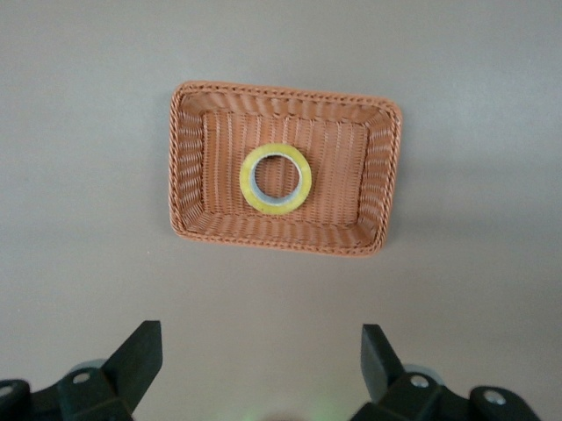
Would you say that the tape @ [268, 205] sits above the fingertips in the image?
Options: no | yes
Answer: yes
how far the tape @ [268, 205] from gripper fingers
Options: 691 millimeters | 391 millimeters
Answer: 391 millimeters
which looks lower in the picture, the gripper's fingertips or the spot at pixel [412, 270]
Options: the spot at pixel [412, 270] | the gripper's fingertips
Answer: the gripper's fingertips
